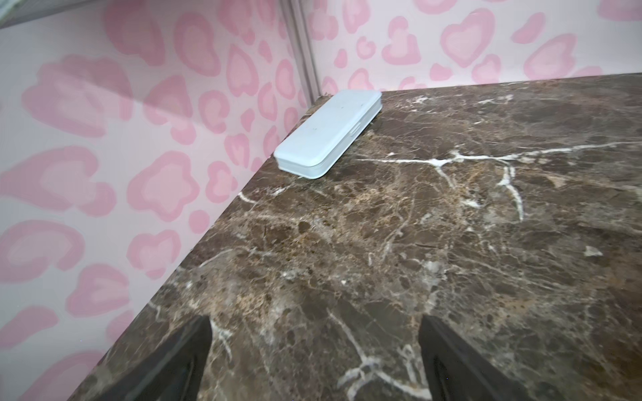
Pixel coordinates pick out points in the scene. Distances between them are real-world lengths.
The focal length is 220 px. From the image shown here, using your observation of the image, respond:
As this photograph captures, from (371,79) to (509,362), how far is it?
17.56 inches

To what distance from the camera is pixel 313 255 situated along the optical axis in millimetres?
229

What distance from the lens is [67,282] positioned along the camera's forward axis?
0.750 feet

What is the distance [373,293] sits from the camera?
0.189 metres

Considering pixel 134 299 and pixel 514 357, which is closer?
pixel 514 357

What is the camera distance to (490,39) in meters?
0.341

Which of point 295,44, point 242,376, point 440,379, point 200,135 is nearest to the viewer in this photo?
point 440,379

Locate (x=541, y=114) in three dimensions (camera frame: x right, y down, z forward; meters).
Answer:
(0.287, -0.100, 0.282)

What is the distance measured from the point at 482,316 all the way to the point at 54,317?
0.385m

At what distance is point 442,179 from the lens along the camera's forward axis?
0.252m

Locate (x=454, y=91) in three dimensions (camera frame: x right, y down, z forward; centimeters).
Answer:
(23.6, -16.9, 37.6)

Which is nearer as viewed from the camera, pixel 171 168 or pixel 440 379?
pixel 440 379

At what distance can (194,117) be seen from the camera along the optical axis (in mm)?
318

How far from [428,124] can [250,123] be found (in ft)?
0.963

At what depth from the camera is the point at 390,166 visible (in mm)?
291

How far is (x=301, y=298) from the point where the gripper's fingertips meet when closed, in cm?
11.3

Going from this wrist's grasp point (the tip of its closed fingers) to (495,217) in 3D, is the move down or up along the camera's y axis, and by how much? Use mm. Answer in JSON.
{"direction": "up", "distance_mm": 35}

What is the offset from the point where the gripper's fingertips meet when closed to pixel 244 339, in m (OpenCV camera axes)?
(-0.060, 0.061, 0.096)

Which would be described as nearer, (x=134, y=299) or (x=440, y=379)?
(x=440, y=379)

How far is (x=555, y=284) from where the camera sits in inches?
6.33

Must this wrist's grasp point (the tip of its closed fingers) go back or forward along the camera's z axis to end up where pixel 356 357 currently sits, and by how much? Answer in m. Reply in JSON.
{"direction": "forward", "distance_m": 0.067}

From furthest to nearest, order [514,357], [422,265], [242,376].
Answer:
[422,265]
[242,376]
[514,357]

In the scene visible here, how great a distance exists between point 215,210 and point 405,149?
0.981ft

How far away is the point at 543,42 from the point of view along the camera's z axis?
1.048 ft

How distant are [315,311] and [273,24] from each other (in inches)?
18.05

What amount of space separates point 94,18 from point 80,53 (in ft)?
0.121

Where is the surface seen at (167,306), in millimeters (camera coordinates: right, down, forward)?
(-153, 105, 233)
